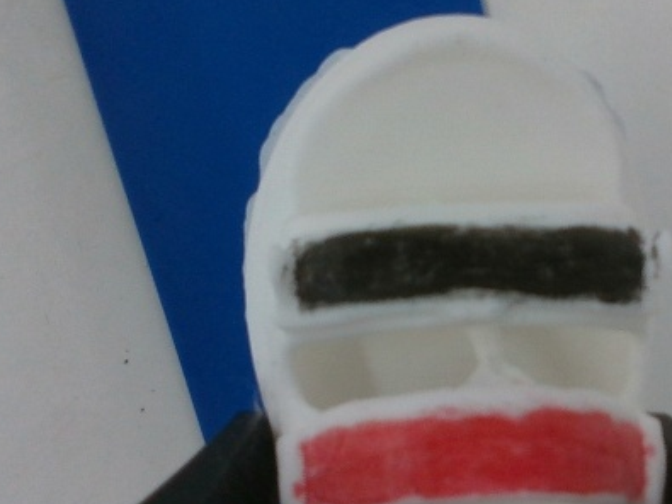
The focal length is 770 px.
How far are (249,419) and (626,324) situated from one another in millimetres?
70

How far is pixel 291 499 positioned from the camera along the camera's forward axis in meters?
0.089

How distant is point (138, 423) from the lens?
20.5 centimetres

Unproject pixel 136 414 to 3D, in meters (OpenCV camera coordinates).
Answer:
(-0.052, 0.042, 0.205)

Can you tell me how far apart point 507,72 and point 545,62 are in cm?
11.1

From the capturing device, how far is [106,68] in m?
0.198

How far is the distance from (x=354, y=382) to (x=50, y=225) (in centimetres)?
13.2

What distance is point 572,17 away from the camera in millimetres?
203

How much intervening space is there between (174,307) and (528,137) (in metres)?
0.128

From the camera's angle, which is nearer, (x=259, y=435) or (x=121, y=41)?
(x=259, y=435)

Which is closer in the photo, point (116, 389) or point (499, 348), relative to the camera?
point (499, 348)

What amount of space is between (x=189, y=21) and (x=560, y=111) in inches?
4.88

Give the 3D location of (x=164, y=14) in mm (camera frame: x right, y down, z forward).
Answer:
(-43, -59, 198)

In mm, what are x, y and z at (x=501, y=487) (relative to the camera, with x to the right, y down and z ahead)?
(18, 25, 80)

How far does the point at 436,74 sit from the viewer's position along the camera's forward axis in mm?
102

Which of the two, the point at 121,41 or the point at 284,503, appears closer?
the point at 284,503

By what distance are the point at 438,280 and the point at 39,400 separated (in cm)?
14.8

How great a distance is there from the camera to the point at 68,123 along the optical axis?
7.85 inches

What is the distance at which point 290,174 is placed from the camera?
0.100 metres

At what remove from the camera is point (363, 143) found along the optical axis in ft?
0.328

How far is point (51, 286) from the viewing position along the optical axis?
7.93 inches
